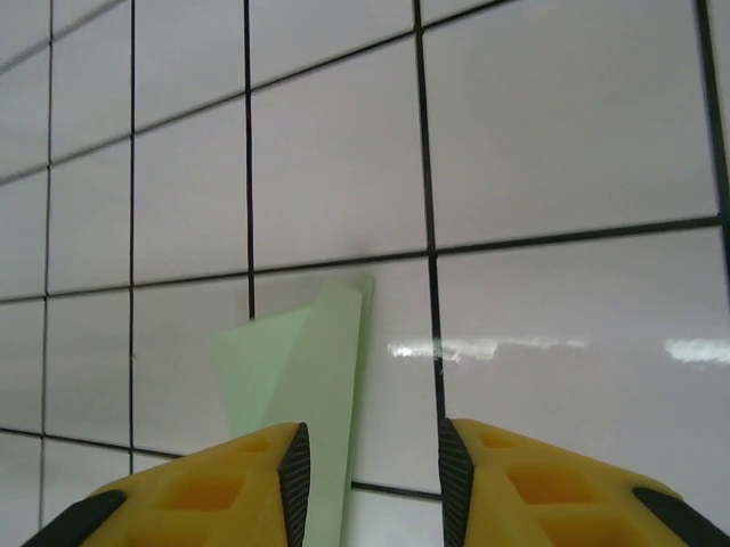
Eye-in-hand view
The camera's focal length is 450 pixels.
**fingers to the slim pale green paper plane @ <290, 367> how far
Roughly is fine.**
From the end effector fingertips to the slim pale green paper plane @ <290, 367> it is 13cm.

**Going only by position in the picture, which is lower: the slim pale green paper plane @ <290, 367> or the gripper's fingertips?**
In the picture, the gripper's fingertips appear lower than the slim pale green paper plane @ <290, 367>.

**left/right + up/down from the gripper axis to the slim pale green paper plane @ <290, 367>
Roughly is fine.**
Aligning the claw with the slim pale green paper plane @ <290, 367> in the tool frame takes 4cm to the left and 6cm down.

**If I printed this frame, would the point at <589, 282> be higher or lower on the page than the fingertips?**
The point at <589, 282> is higher in the frame.

